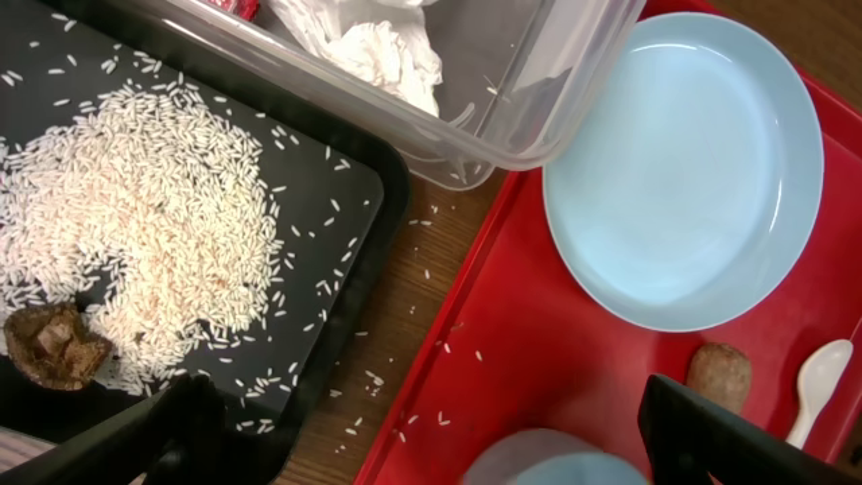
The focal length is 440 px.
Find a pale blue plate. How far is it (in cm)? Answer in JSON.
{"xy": [680, 160], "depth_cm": 27.2}
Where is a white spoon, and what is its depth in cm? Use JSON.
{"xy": [822, 384], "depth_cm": 29.8}
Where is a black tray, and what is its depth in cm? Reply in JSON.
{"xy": [337, 202], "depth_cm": 24.1}
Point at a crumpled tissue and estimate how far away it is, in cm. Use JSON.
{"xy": [364, 49], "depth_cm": 21.7}
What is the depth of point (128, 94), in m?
0.218
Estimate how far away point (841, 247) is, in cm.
30.1
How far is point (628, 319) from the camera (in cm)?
26.2
